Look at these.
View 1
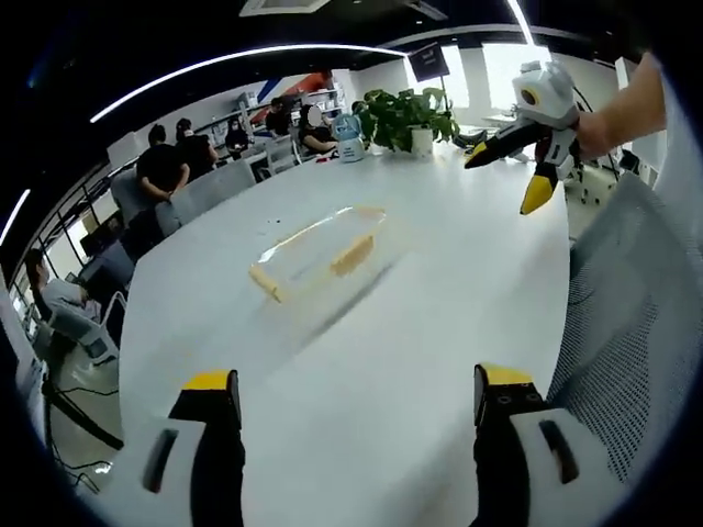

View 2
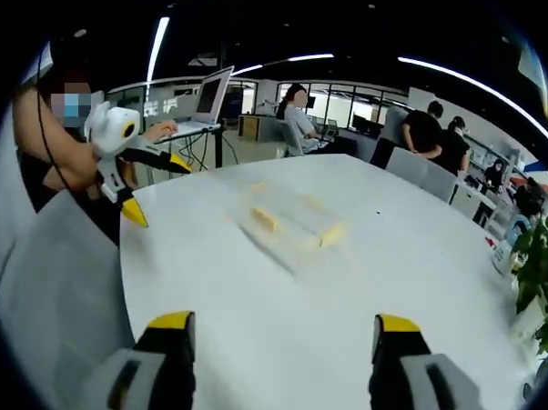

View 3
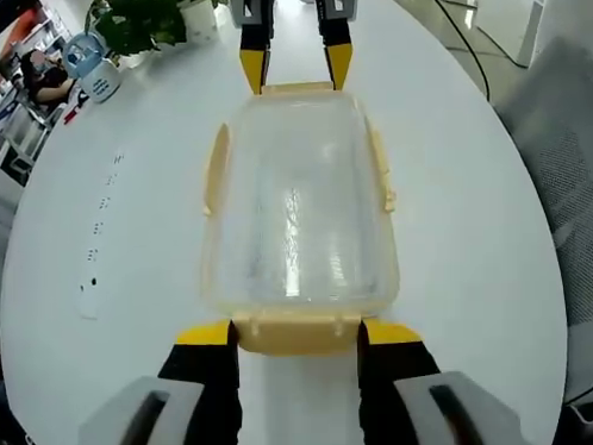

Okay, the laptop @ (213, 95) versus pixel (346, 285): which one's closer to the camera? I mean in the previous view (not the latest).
Pixel (346, 285)
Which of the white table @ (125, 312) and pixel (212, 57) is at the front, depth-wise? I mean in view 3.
The white table @ (125, 312)
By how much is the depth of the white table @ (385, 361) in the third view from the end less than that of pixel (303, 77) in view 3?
4.6 inches
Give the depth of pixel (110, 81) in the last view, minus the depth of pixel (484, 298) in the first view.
7.6 inches
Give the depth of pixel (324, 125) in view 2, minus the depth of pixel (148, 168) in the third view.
158.4 inches
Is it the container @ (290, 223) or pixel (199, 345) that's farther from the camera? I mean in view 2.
The container @ (290, 223)
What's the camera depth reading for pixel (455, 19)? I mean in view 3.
Approximately 64.7 inches
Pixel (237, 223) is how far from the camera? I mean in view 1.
Approximately 25.0 inches
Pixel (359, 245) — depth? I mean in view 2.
Approximately 13.3 inches
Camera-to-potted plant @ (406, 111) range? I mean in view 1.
Approximately 25.5 inches
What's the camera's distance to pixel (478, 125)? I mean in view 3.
Approximately 9.9 inches
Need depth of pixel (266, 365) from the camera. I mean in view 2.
Approximately 5.8 inches
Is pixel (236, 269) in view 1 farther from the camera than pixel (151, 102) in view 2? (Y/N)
N
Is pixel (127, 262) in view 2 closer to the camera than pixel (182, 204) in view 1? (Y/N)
Y
